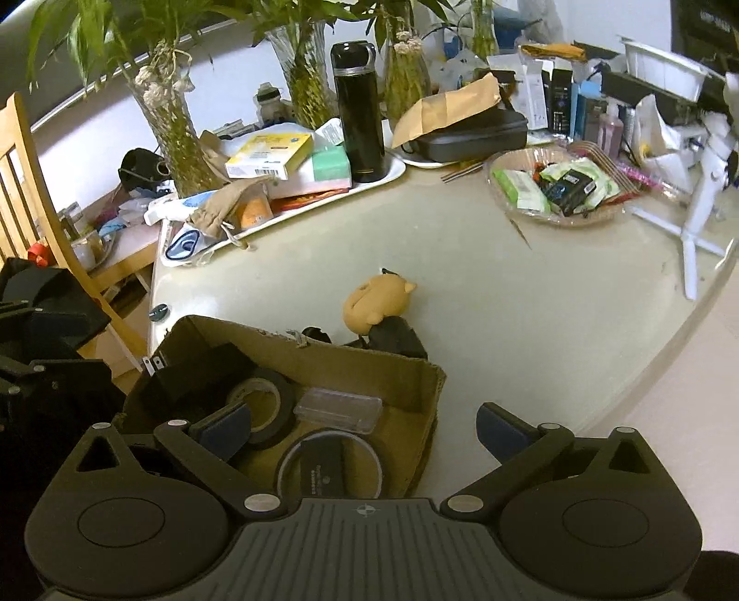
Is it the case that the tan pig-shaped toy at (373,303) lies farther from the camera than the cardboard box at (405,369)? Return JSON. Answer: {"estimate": true}
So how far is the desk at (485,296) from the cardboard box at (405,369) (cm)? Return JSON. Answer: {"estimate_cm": 17.0}
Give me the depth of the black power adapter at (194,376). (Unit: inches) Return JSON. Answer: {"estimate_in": 9.7}
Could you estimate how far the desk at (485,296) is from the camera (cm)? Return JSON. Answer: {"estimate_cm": 35.6}
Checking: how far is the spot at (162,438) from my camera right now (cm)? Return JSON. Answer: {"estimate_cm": 7.1}
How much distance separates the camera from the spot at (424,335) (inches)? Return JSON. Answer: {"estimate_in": 13.1}
